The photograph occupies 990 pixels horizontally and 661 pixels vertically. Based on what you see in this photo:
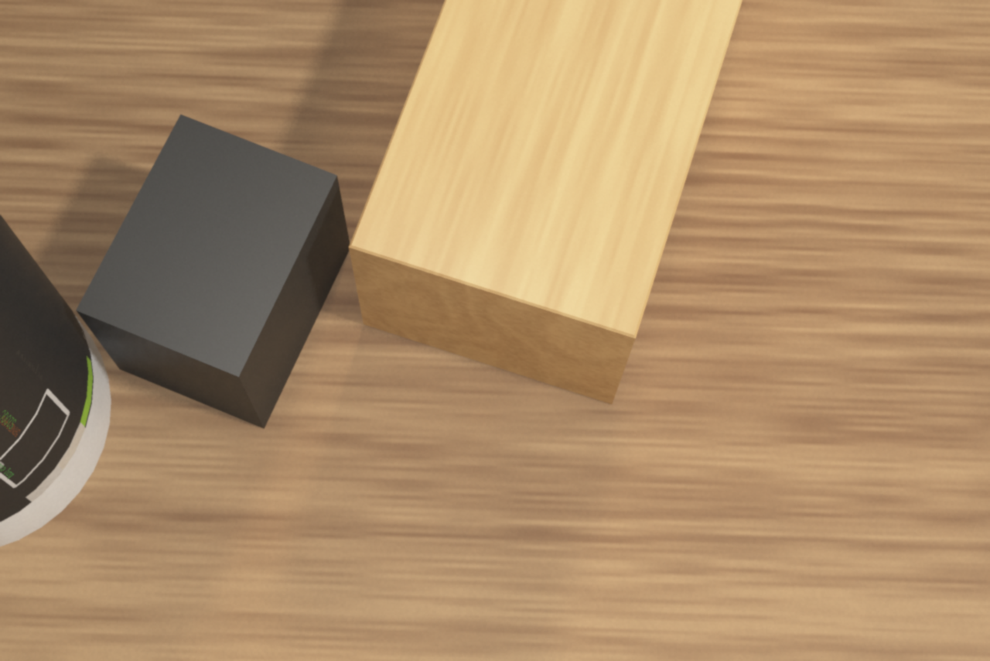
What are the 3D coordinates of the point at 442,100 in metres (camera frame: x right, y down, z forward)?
(-0.009, -0.041, 0.267)

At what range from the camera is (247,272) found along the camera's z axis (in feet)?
0.865

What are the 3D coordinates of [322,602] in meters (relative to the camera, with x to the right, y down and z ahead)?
(-0.032, 0.051, 0.281)

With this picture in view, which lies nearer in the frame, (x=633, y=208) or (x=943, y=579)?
(x=633, y=208)

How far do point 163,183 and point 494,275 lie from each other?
0.063 metres

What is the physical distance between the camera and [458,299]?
0.265m

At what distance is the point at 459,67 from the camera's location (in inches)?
10.61

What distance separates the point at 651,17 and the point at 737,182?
50mm

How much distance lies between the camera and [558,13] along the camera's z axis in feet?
0.897

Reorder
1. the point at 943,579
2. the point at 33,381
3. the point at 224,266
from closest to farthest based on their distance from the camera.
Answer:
the point at 33,381
the point at 224,266
the point at 943,579

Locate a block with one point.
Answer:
(219, 270)

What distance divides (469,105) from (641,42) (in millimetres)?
34

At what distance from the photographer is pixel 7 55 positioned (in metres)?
0.315

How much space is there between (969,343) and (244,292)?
5.69 inches

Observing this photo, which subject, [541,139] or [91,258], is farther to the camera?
[91,258]

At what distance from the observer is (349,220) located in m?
0.305

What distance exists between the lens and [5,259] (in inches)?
8.87

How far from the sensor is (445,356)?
29.6 cm
